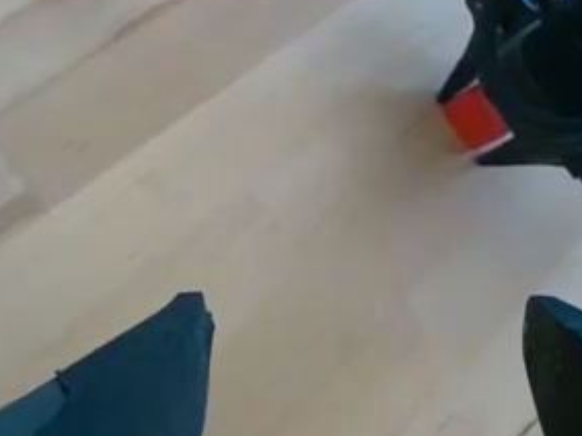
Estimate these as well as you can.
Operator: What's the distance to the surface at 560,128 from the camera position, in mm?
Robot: It's 240 millimeters away.
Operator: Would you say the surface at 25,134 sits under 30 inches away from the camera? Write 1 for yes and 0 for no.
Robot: 1
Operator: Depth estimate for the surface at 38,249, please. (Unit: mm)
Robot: Around 289 millimeters.
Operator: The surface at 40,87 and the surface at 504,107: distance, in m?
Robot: The distance is about 0.201 meters.
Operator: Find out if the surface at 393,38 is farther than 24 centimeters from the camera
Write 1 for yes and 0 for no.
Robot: 1
